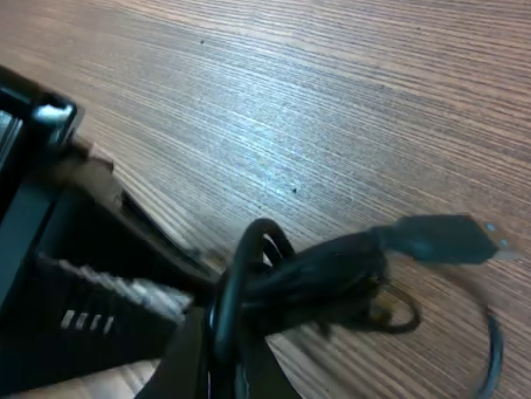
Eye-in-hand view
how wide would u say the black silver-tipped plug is 2.3 cm
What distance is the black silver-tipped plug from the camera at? The camera is 17.8 cm from the black silver-tipped plug.
